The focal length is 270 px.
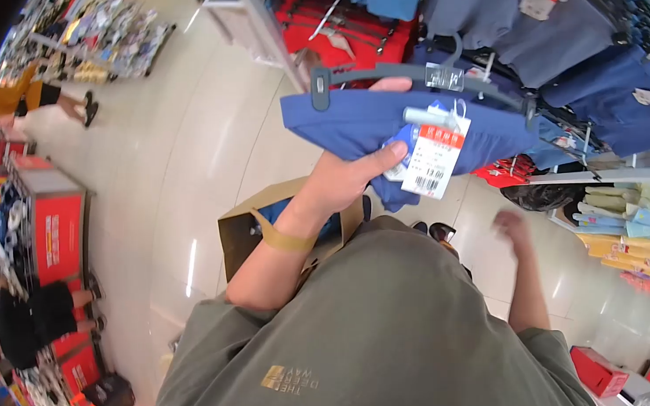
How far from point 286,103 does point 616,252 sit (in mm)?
1344

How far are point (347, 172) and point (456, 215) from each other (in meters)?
1.36

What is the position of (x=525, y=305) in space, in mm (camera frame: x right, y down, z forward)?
(363, 189, 370)

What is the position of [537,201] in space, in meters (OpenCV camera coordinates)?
(1.100, -0.031, 1.095)

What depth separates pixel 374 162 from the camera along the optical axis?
256mm

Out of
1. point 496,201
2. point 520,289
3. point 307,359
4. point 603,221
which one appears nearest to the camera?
point 307,359

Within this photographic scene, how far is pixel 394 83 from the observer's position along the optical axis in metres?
0.22

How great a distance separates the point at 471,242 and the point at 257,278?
146.7 cm

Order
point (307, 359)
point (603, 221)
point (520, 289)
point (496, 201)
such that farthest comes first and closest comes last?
point (496, 201) → point (603, 221) → point (520, 289) → point (307, 359)

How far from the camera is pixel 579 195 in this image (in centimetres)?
82.6

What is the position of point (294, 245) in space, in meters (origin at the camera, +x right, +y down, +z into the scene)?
(-0.036, 0.048, 0.310)

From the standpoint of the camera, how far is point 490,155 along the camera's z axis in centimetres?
27.0

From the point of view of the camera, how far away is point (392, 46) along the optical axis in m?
0.57

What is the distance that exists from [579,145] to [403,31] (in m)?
0.59

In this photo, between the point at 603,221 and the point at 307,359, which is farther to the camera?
the point at 603,221

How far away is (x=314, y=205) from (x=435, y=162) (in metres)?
0.13

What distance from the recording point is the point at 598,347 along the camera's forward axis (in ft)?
3.77

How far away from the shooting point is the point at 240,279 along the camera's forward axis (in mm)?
324

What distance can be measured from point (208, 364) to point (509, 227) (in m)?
0.60

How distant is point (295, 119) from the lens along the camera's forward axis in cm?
22.7

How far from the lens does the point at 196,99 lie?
143.9 cm

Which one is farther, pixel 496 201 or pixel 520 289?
pixel 496 201
